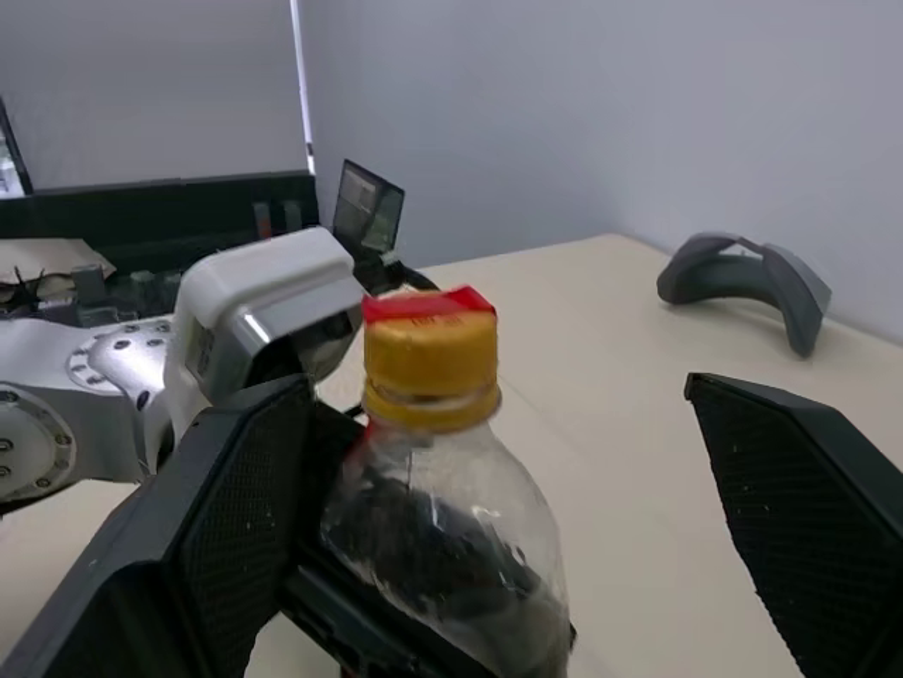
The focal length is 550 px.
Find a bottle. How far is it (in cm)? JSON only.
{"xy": [443, 551], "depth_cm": 11.0}
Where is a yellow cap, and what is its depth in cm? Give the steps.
Location: (431, 366)
Edges: (367, 373), (496, 368)
Span in pixels = sqrt((496 - 367)**2 + (373 - 368)**2) = 129 px
Real span ~ 2.5 cm
Distance from the camera = focal length * real span / span in pixels = 550 * 2.5 / 129 = 10.7 cm
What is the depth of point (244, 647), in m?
0.07
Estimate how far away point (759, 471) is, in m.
0.08
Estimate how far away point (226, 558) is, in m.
0.07
